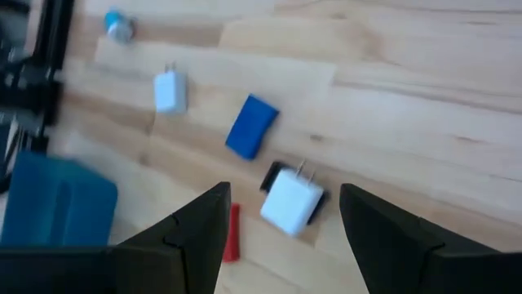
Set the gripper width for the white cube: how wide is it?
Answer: ~1.7 in
